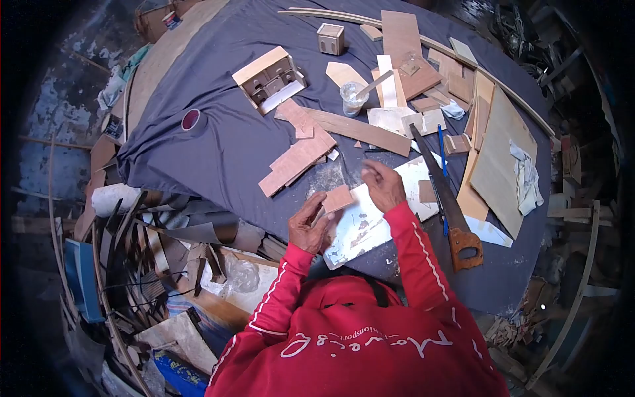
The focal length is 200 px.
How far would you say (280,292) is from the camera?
375mm

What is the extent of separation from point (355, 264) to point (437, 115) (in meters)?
0.485

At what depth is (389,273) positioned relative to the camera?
0.497 metres

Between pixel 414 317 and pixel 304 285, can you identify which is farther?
pixel 304 285

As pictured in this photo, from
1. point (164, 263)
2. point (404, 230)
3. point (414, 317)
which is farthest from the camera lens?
point (164, 263)

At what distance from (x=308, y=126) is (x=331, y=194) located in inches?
8.17

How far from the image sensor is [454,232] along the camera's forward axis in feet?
1.499

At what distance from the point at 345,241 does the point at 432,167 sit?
299 millimetres

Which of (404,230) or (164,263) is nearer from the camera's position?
(404,230)

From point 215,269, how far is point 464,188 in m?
1.164

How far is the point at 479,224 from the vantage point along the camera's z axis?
1.517 ft

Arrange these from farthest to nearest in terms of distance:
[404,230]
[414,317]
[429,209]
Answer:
1. [429,209]
2. [404,230]
3. [414,317]

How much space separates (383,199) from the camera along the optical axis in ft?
1.193

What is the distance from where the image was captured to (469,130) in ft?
1.527

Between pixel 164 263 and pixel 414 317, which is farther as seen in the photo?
pixel 164 263

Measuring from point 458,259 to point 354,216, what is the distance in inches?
13.03

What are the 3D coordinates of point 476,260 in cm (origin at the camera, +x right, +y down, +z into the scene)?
(45.0, 16.2, 45.3)

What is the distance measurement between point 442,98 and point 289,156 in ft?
1.698

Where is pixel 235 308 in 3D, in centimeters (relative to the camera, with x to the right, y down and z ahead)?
(-49.3, 58.7, 96.4)

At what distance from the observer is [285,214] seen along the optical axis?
1.719ft

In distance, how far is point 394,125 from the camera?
510 mm

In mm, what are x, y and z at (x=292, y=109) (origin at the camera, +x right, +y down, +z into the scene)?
(-84, -264, 517)

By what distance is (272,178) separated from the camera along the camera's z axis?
500mm
